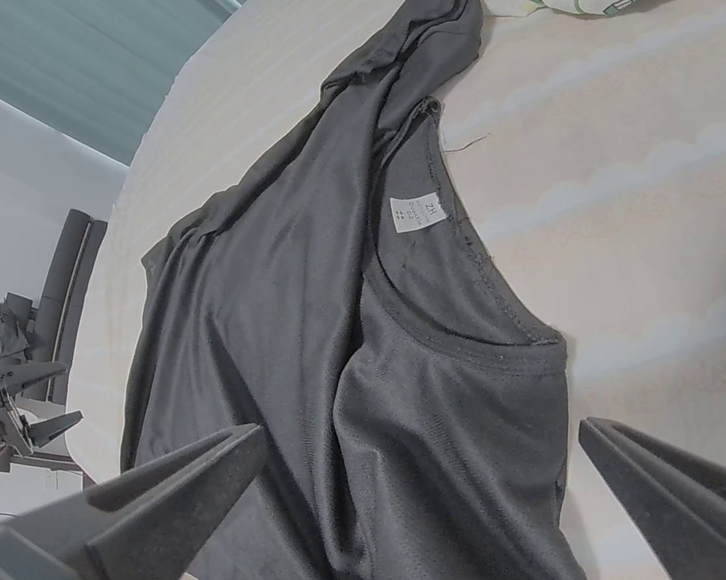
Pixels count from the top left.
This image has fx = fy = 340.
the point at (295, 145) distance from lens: 30.0cm
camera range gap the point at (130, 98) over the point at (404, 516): 156.0cm
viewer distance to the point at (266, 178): 31.6cm
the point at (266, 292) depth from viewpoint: 27.3cm
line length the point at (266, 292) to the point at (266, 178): 11.7cm
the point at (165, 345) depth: 37.1cm
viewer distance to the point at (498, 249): 16.2cm
